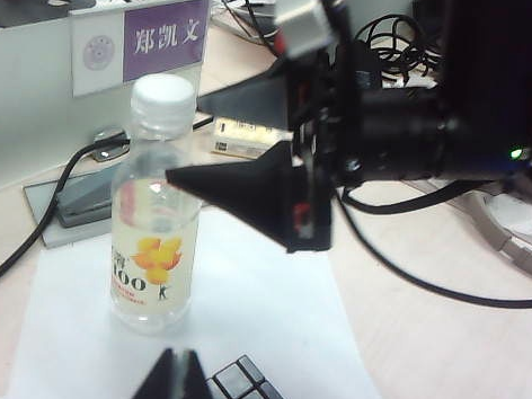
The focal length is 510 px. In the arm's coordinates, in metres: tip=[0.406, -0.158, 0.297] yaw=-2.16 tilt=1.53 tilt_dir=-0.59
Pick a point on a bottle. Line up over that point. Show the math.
Bottle: pixel (154, 210)
Spot straight below the gripper: below the image
Gap right in the image ≈ -0.032 m
Gap up in the image ≈ 0.208 m
Image right, in the arm's axes = (cos(yaw), sin(yaw)) = (cos(-2.16), sin(-2.16)) = (-0.556, -0.831)
Image up, in the arm's axes = (-sin(yaw), cos(yaw)) = (0.831, -0.556)
Move = gap right × image right + gap up × image up = -0.032 × (-0.556, -0.831) + 0.208 × (0.831, -0.556) = (0.191, -0.089) m
New position = tip + move = (0.406, -0.158) + (0.191, -0.089) = (0.597, -0.247) m
Length of the move = √(0.191² + (-0.089)²) = 0.211 m
Lined up to begin with (within 0.02 m)? 0.211 ≥ 0.02, so no
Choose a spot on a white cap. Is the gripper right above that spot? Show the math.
White cap: pixel (163, 99)
Spot straight below the gripper: below the image
Gap right in the image ≈ -0.028 m
Gap up in the image ≈ 0.218 m
Image right, in the arm's axes = (cos(yaw), sin(yaw)) = (cos(-2.16), sin(-2.16)) = (-0.556, -0.831)
Image up, in the arm's axes = (-sin(yaw), cos(yaw)) = (0.831, -0.556)
Move = gap right × image right + gap up × image up = -0.028 × (-0.556, -0.831) + 0.218 × (0.831, -0.556) = (0.197, -0.098) m
New position = tip + move = (0.406, -0.158) + (0.197, -0.098) = (0.603, -0.256) m
Length of the move = √(0.197² + (-0.098)²) = 0.220 m
Lined up (within 0.02 m)? 0.220 ≥ 0.02, so no
